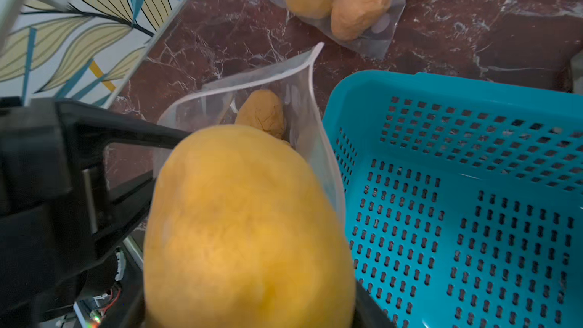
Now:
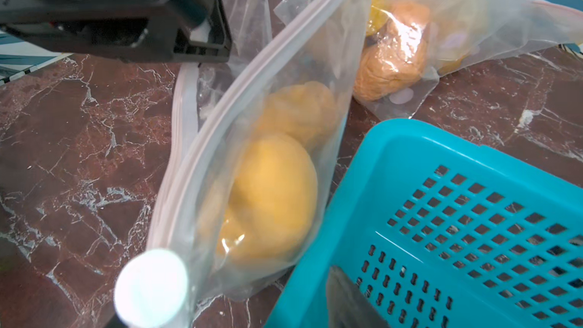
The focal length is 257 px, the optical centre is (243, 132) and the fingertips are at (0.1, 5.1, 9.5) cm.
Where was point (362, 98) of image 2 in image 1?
[345, 41]
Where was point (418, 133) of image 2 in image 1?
[370, 79]
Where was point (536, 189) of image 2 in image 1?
[475, 97]
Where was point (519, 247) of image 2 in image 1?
[484, 136]
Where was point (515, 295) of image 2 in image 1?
[496, 167]
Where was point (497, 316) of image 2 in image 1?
[483, 183]
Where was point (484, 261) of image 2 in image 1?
[466, 151]
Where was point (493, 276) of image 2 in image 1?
[476, 159]
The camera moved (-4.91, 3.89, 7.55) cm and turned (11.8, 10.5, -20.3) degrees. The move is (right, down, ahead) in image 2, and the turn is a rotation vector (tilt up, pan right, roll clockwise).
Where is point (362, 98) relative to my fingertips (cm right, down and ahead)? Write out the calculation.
In image 1: (345, 41)
Lens distortion: small
Corrected for the turn = (345, 41) rotated by (-11.8, -10.5, 20.3) degrees = (305, 129)
Parallax in x = 305 - 362 = -57 px
Pixels from centre = 305 - 243 = 62 px
Depth = (focal length * move right - pixels from centre * move ahead) / parallax = (257 * (-4.91) - 62 * 7.55) / (-57) = (-1261.87 - 468.1) / (-57) = -1729.97 / (-57) = 30.4 cm
Right of the camera ≈ 14.1 cm
Down from the camera ≈ -3.7 cm
From the fingertips = (right, down, depth) - fingertips = (14.1, -3.7, 30.4) - (0.1, 5.1, 9.5) = (14.0, -8.8, 20.9) cm
Would the fingertips close on that exact spot? no
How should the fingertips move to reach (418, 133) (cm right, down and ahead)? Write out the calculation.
In image 1: (370, 79)
Lens distortion: small
Corrected for the turn = (370, 79) rotated by (-11.8, -10.5, 20.3) degrees = (317, 169)
Parallax in x = 317 - 418 = -101 px
Pixels from centre = 317 - 243 = 74 px
Depth = (focal length * move right - pixels from centre * move ahead) / parallax = (257 * (-4.91) - 74 * 7.55) / (-101) = (-1261.87 - 558.7) / (-101) = -1820.57 / (-101) = 18.0 cm
Right of the camera = (x - centre x) * depth / focal length = (418 - 243) * 18.0 / 257 = 12.3 cm
Down from the camera = (y - centre y) * depth / focal length = (133 - 132) * 18.0 / 257 = 0.1 cm
From the fingertips = (right, down, depth) - fingertips = (12.3, 0.1, 18.0) - (0.1, 5.1, 9.5) = (12.2, -5.0, 8.5) cm
Would the fingertips close on that exact spot? no
